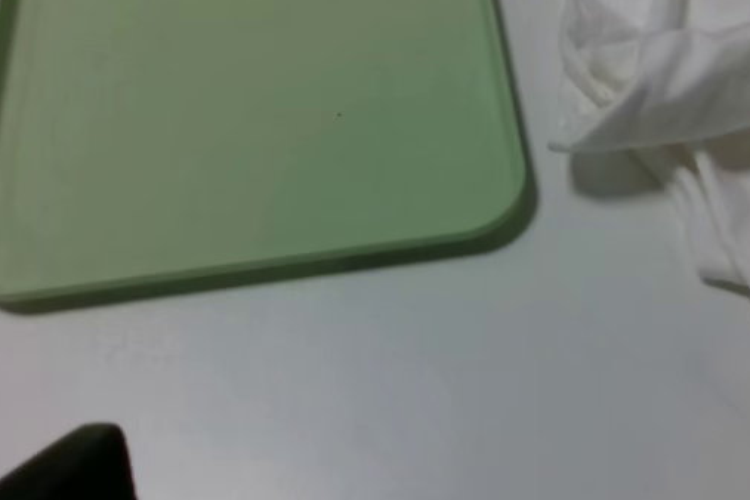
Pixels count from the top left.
Q1. What is the lateral distance, with direction, from the gripper tips to the tray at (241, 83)?
A1. 9.9 cm left

Q2. the depth at the tray?
A2. approximately 38.2 cm

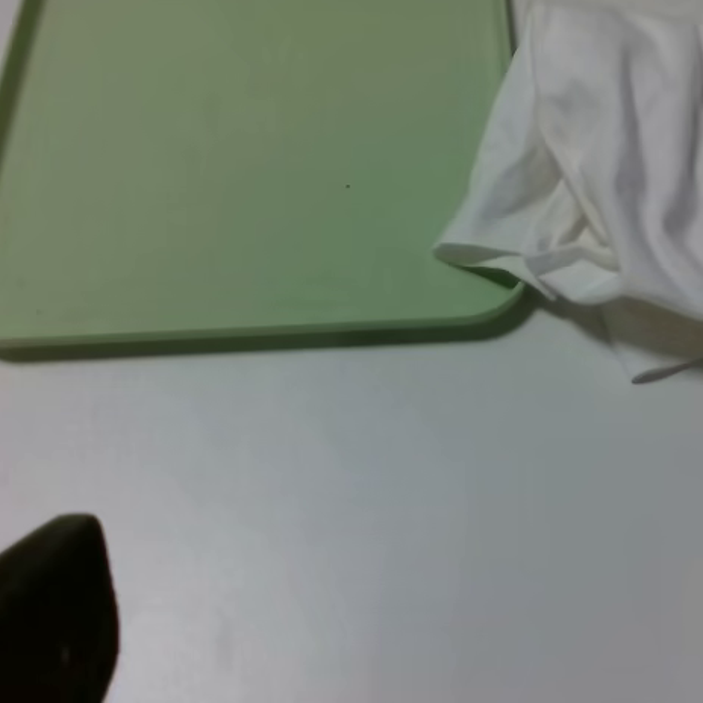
Q3. What is the lateral distance, with direction, from the gripper tips to the tray at (221, 156)?
A3. 10.6 cm left

Q4. the depth at the tray at (221, 156)?
A4. approximately 41.0 cm

